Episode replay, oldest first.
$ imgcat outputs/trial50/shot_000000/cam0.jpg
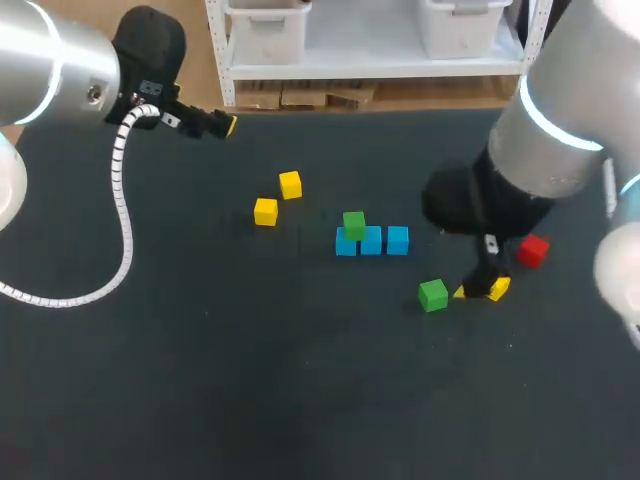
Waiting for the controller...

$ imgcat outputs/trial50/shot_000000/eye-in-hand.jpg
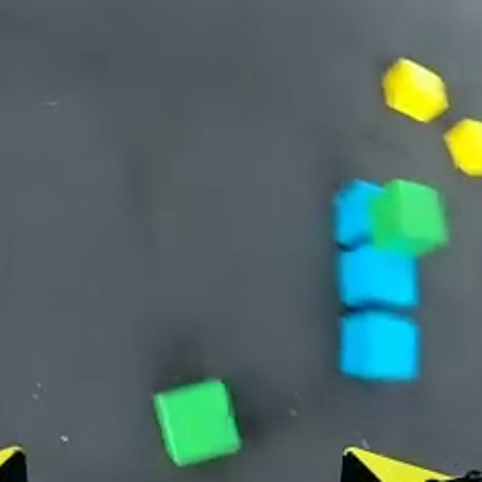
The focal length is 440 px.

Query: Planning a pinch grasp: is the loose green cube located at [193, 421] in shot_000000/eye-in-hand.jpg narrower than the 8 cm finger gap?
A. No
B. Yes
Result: B.
